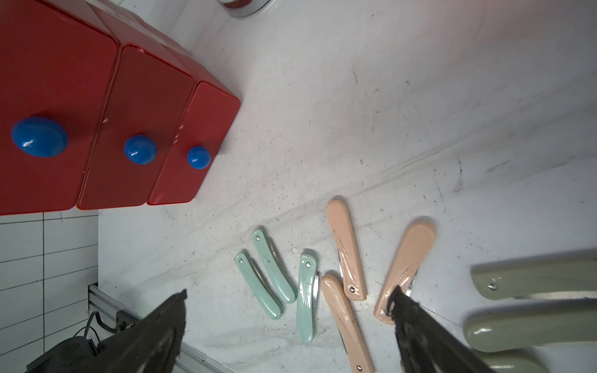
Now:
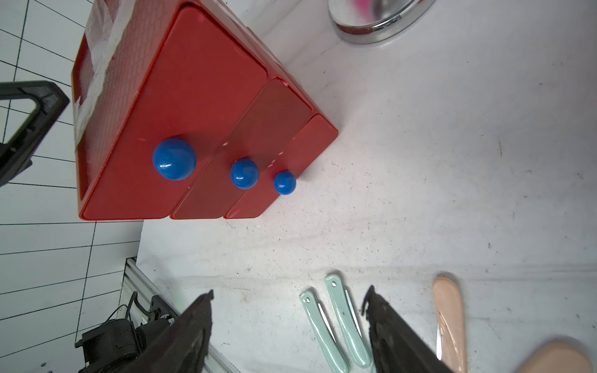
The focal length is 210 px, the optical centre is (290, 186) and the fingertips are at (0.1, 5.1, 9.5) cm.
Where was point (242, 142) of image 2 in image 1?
[126, 118]
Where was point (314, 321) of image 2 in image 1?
[248, 278]
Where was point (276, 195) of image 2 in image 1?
[201, 175]
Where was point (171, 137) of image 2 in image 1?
[29, 116]
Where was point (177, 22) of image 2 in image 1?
out of view
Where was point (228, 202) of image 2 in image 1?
[144, 186]
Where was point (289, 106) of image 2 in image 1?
[159, 74]
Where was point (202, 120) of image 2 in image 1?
[62, 96]
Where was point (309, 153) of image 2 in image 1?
[217, 125]
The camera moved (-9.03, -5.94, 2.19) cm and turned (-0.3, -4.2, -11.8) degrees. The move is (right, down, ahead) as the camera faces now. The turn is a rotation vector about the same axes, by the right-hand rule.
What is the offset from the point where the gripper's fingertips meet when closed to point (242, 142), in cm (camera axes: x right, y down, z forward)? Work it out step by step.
Match in image 1: (126, 118)
Lens distortion: small
Without the rotation = (126, 118) rotated by (0.3, 4.2, 11.8) degrees = (165, 91)
Disparity in x = 165 - 242 = -77 px
Pixels from centre = 165 - 290 = -125 px
Depth = (focal length * move right - pixels from centre * move ahead) / disparity = (210 * (-9.03) - (-125) * 2.19) / (-77) = (-1896.3 - (-273.75)) / (-77) = -1622.55 / (-77) = 21.1 cm
Right of the camera ≈ -4.9 cm
Down from the camera ≈ -4.1 cm
From the fingertips = (right, down, depth) - fingertips = (-4.9, -4.1, 21.1) - (0.1, 5.1, 9.5) = (-5.0, -9.2, 11.6) cm
Is that point where the fingertips would close? no
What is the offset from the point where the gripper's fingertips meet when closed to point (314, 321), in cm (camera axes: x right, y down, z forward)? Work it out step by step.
Match in image 1: (248, 278)
Lens distortion: small
Without the rotation = (248, 278) rotated by (0.3, 4.2, 11.8) degrees = (246, 267)
Disparity in x = 246 - 314 = -68 px
Pixels from centre = 246 - 290 = -44 px
Depth = (focal length * move right - pixels from centre * move ahead) / disparity = (210 * (-9.03) - (-44) * 2.19) / (-68) = (-1896.3 - (-96.36)) / (-68) = -1799.94 / (-68) = 26.5 cm
Right of the camera ≈ 3.1 cm
Down from the camera ≈ 16.0 cm
From the fingertips = (right, down, depth) - fingertips = (3.1, 16.0, 26.5) - (0.1, 5.1, 9.5) = (3.0, 10.9, 17.0) cm
Is that point where the fingertips would close? no
